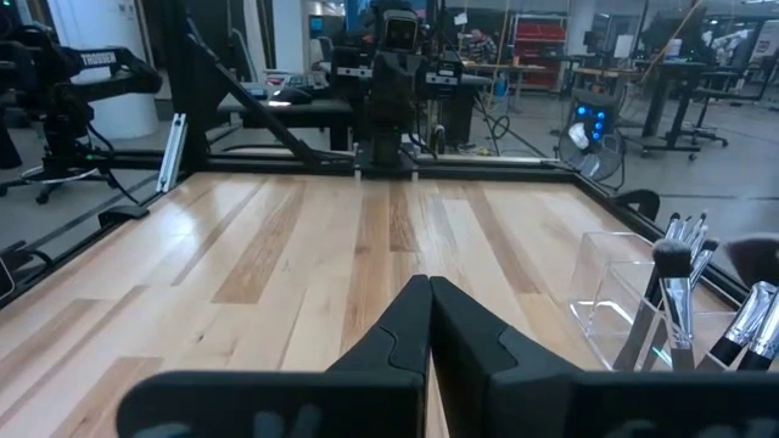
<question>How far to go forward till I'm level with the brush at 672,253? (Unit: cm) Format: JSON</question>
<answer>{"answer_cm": 14.0}</answer>
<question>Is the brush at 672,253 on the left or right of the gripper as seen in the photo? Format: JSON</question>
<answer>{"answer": "right"}</answer>
